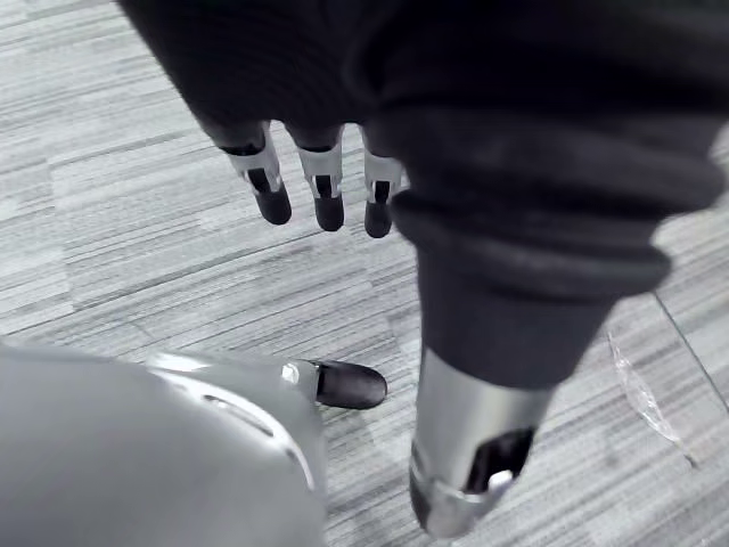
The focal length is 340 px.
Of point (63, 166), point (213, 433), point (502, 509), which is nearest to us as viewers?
point (213, 433)

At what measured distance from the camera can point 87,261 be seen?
0.57 metres

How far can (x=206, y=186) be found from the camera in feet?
2.04

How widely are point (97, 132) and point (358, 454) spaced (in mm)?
739

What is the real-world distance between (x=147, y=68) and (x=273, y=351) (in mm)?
638

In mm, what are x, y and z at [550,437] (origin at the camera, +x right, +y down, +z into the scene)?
(278, 236, 533)

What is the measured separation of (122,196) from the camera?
60.5 cm

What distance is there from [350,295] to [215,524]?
1.383 feet

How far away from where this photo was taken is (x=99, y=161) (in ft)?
2.04

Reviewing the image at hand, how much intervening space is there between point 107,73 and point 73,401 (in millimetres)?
824

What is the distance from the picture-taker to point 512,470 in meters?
0.08

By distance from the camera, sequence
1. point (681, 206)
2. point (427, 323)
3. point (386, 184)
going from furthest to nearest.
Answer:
1. point (386, 184)
2. point (427, 323)
3. point (681, 206)

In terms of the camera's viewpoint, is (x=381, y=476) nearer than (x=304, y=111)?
No

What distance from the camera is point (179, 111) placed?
0.67m

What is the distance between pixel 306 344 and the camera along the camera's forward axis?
54.8 cm

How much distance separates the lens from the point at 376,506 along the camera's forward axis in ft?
1.61

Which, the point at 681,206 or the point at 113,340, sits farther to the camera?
the point at 113,340

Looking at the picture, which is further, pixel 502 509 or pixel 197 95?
pixel 502 509

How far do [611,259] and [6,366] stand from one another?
205 millimetres

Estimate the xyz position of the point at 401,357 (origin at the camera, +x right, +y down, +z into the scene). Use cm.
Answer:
(4.7, 11.7, 55.3)

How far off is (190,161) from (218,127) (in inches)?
24.98

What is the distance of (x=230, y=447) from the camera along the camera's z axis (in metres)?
0.20

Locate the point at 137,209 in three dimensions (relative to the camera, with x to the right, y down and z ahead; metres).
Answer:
(-0.409, -0.132, 0.599)
